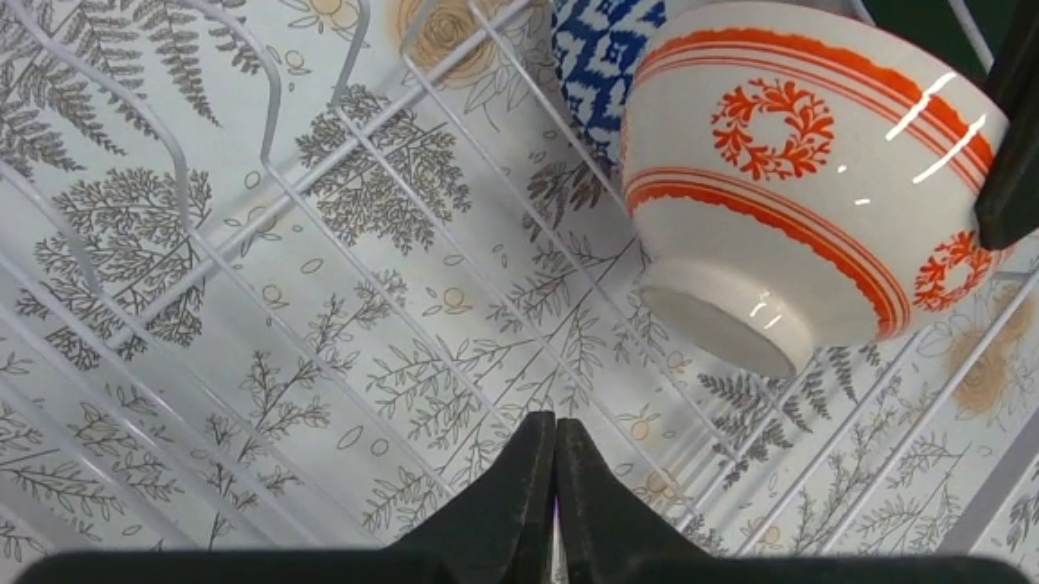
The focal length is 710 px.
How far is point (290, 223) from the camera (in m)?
0.25
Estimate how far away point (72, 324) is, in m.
0.22
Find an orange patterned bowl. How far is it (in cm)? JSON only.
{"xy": [809, 155], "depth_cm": 15.1}
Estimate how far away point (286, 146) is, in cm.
24.5
